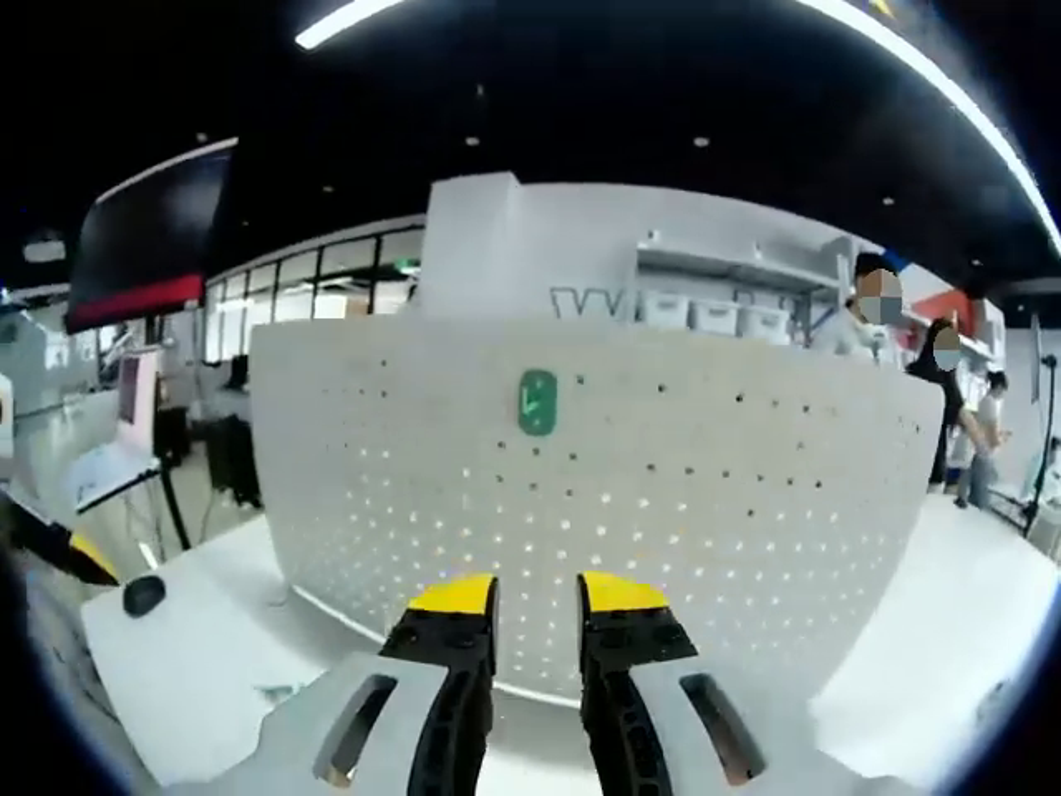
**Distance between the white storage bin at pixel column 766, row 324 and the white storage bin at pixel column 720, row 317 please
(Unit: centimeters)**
Roughly 32 cm

